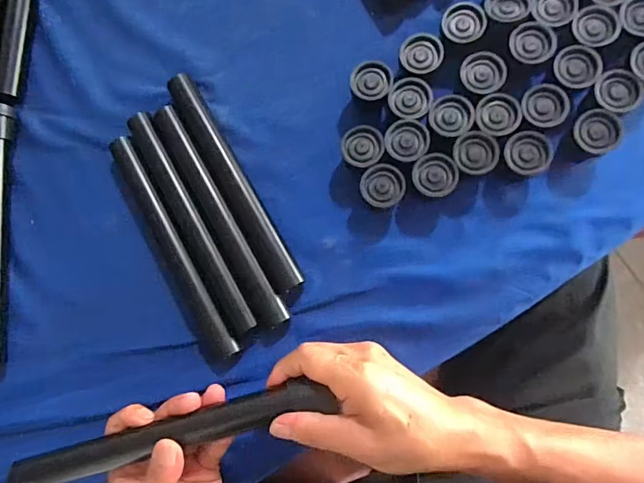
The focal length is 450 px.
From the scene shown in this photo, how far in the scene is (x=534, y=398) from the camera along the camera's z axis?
1.521 feet

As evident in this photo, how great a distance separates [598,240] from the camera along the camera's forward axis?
1.289 ft

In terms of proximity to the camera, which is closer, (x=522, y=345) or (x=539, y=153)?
(x=539, y=153)

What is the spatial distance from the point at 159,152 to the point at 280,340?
0.657 ft

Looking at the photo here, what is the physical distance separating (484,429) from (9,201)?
44.5cm

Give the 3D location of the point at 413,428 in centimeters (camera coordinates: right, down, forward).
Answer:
(5.7, 12.0, 29.4)

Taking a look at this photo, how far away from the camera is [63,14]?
43.5 centimetres

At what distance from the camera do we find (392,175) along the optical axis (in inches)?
14.81

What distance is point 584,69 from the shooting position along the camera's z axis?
382 millimetres

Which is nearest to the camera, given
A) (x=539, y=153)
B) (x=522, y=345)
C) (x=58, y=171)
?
(x=539, y=153)

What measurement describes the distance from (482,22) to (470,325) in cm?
25.1

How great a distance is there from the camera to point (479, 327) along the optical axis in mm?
391

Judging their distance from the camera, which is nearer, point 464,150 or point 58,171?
point 464,150

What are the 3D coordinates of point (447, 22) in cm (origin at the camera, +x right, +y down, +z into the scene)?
(10.3, -18.3, 39.3)

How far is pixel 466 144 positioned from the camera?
37.6 cm

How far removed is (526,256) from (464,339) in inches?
3.37

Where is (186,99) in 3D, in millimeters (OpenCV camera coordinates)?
(-124, -129, 403)

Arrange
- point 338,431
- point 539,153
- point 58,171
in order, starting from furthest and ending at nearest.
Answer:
point 58,171
point 539,153
point 338,431

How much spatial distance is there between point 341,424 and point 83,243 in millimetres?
291

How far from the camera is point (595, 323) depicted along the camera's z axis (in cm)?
46.7

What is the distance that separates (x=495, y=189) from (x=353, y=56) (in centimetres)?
17.4

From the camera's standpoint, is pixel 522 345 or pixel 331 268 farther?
pixel 522 345

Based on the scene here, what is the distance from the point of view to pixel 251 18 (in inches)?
17.14
